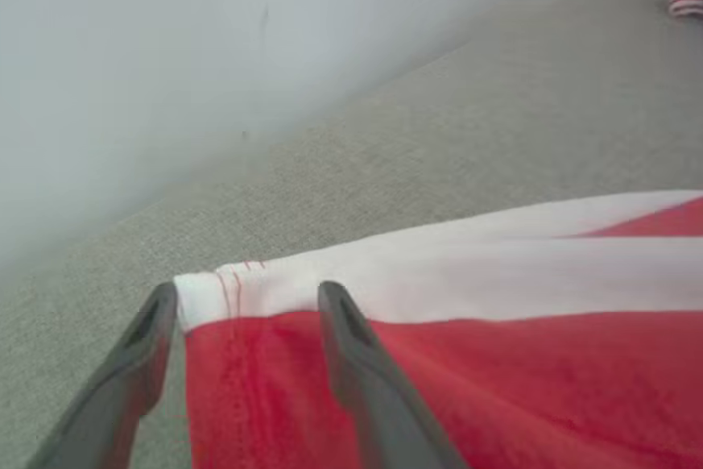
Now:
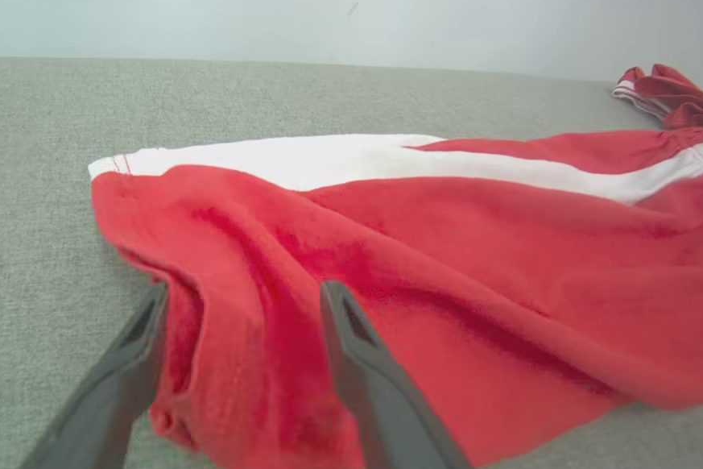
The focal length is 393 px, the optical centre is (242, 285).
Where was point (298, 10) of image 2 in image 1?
[191, 78]
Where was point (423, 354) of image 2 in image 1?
out of view
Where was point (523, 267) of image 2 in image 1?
out of view
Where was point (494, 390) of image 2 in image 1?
out of view
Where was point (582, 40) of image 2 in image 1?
out of view
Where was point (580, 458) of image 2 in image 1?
out of view
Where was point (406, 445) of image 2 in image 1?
on the gripper
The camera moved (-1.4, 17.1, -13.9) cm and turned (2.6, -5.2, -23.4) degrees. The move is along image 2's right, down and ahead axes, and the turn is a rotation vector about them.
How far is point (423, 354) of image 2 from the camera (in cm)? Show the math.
Same point in image 1: out of view, so can't triangulate
Depth ≈ 14.0 cm
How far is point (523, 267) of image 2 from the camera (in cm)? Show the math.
Same point in image 1: out of view, so can't triangulate
Depth ≈ 16.1 cm
